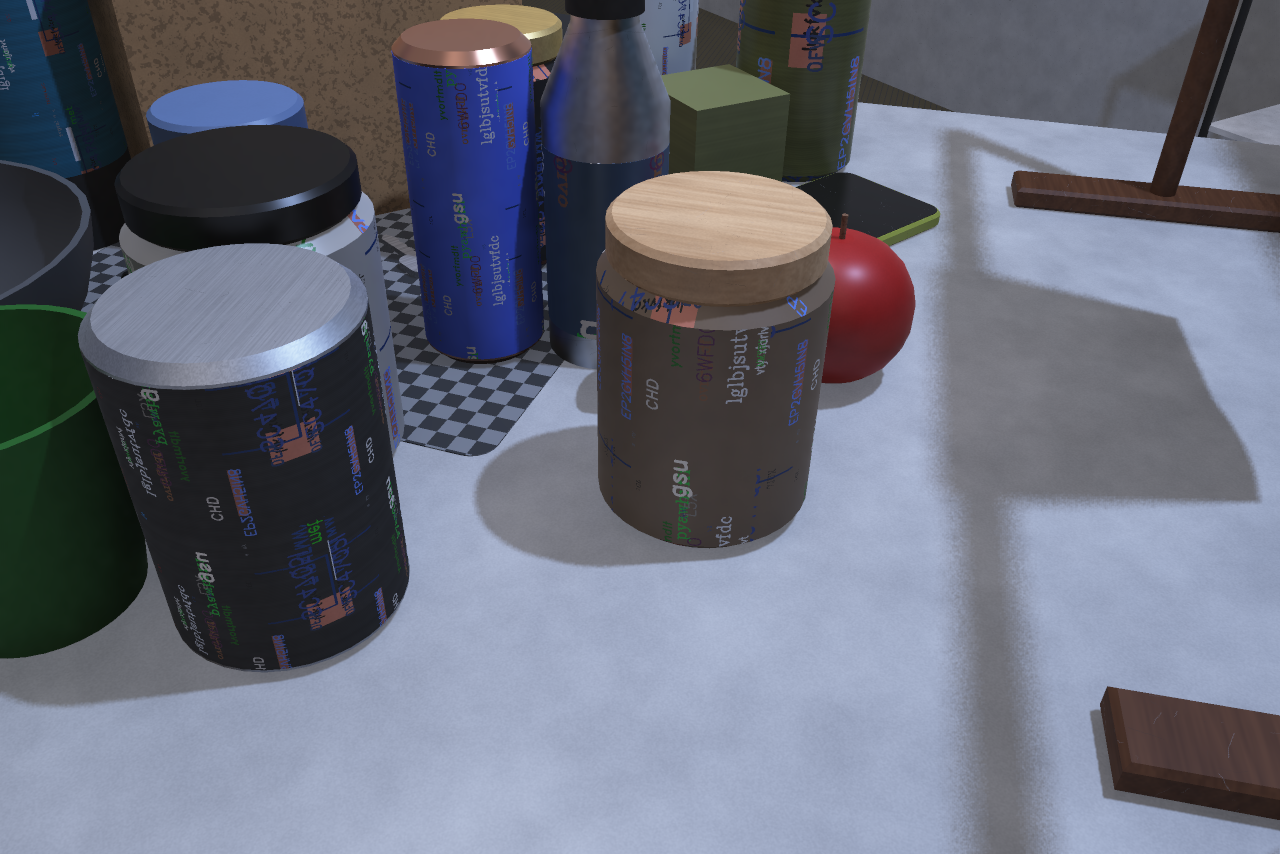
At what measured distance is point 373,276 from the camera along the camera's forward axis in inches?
14.16

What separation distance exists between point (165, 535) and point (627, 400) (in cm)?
14.0

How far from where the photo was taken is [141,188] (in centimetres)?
32.5

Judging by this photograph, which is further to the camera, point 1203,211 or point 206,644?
point 1203,211

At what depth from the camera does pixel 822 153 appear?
61.9 cm

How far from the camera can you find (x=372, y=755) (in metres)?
0.29

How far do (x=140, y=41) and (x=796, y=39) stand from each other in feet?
1.09

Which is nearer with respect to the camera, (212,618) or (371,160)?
(212,618)

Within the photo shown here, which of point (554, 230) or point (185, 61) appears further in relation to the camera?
point (185, 61)

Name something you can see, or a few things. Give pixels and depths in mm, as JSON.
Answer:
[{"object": "can", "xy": [472, 185], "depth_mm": 409}, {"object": "bottle", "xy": [595, 154], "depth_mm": 402}]

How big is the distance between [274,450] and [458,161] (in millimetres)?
172

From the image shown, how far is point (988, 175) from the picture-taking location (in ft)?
2.12

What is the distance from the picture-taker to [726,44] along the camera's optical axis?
4065 millimetres

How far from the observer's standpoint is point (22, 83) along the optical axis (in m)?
0.49

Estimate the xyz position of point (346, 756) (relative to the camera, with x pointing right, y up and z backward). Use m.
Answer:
(-0.082, -0.092, -0.295)

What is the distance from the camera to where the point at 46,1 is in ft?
1.58

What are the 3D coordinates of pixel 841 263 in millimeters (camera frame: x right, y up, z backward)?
(80, 65, -416)
